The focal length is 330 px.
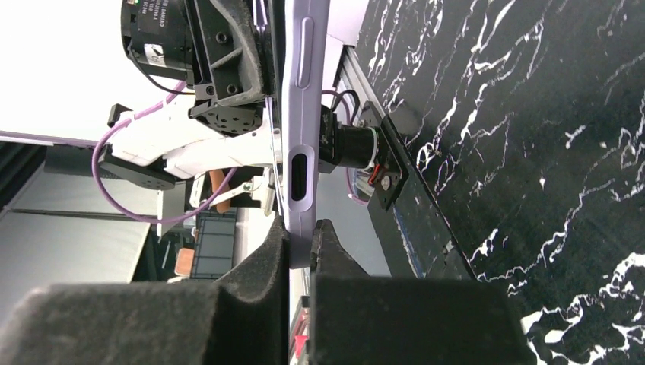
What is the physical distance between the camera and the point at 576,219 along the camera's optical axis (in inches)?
7.83

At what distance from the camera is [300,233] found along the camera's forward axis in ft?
0.38

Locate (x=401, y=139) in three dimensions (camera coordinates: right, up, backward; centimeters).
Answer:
(10.5, 6.1, -43.7)

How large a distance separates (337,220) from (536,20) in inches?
18.97

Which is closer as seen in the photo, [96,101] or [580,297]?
[580,297]

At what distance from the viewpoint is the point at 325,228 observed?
12.5 centimetres

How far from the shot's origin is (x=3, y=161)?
8.797 feet

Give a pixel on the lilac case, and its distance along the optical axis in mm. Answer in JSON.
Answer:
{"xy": [303, 114], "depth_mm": 95}

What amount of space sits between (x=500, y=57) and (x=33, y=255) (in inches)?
138.27

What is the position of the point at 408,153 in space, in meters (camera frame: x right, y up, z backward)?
(0.108, 0.042, -0.419)

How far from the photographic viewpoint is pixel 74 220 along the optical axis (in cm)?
291.3

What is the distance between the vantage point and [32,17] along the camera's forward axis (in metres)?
0.57

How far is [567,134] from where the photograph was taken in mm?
210

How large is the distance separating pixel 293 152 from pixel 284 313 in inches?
1.86

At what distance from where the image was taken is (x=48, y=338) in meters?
0.03

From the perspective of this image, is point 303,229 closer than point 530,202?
Yes

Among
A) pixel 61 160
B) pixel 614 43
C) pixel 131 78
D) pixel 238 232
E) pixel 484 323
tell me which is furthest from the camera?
pixel 238 232

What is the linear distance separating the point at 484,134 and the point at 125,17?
30.1 cm
